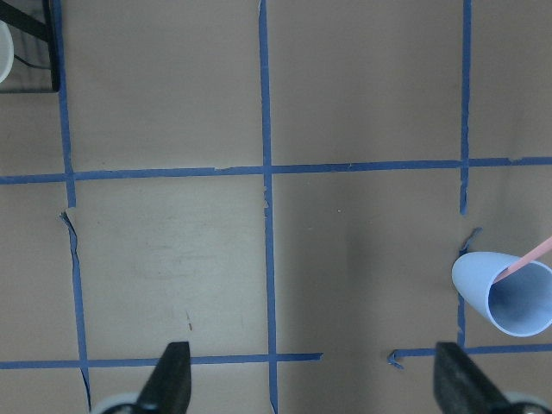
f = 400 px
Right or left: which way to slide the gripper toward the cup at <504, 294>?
Right.
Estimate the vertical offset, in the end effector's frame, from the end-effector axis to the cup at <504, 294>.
78 mm down.
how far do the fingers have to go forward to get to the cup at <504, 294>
About 303 mm.
